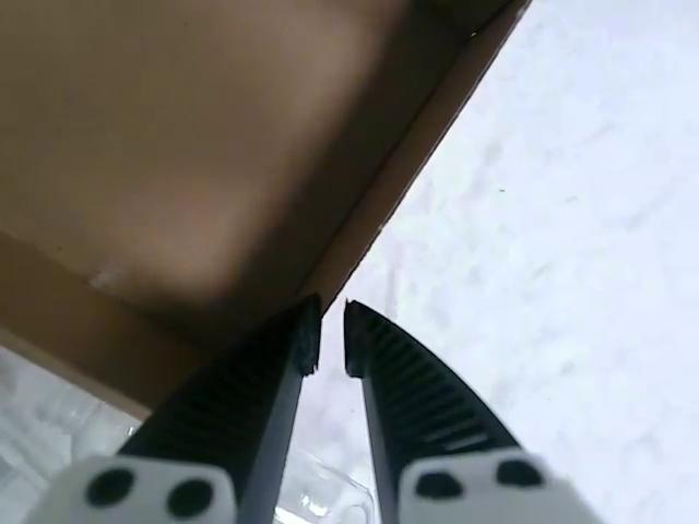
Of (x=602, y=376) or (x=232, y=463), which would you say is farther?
(x=602, y=376)

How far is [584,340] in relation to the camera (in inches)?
7.47

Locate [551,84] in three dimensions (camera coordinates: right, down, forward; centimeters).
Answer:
(7.0, -6.6, 18.2)

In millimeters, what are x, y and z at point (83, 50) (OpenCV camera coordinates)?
(-93, -71, 166)

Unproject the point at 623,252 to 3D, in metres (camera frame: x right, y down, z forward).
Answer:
(0.100, -0.004, 0.189)

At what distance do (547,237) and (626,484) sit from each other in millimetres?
104

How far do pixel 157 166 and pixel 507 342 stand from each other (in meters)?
0.142

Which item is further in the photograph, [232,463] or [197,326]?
[197,326]

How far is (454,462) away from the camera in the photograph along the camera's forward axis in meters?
0.079

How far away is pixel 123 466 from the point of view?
74 mm

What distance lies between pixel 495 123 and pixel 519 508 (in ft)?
0.471

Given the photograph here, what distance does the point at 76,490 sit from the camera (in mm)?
69

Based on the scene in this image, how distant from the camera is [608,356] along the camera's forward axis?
191 mm

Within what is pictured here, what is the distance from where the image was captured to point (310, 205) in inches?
6.95

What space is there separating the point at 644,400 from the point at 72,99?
0.237m

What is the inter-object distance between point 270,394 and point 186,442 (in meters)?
0.019

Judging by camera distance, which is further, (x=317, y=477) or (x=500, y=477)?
(x=317, y=477)

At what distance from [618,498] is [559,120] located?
150mm

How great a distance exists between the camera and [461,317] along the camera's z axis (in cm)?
18.5

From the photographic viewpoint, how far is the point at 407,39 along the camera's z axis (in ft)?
0.575

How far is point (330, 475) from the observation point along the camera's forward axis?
186 millimetres
